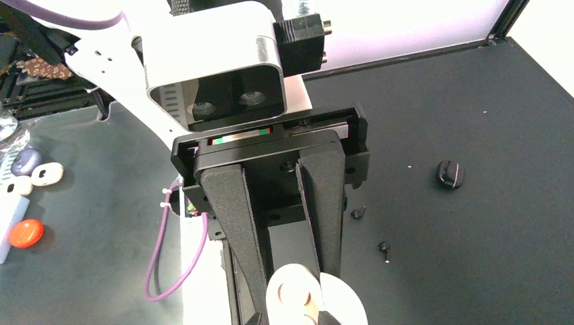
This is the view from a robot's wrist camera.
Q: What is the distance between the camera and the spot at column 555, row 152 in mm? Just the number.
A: 557
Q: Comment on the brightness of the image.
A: The lighting is bright, with the white areas at the top and right edge washed out.
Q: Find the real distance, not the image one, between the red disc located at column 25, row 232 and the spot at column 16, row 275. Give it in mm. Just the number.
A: 71
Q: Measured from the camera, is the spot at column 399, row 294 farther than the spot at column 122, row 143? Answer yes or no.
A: no
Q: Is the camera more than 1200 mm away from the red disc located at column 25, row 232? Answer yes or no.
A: no
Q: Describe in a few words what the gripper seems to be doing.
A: Holding or grasping a whitish round object
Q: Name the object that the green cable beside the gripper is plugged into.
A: The cable is purple, not green
